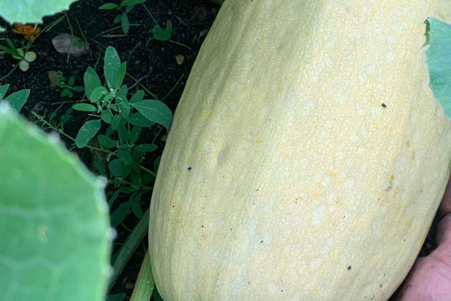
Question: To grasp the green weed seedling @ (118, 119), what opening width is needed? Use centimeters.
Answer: About 9.6cm.

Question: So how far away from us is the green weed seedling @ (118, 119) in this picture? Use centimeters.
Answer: About 75.5cm from the camera.

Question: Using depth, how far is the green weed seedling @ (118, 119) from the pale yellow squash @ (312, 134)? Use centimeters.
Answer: The distance is about 17.6cm.

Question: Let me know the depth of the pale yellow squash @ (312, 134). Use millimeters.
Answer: Its depth is about 661mm.

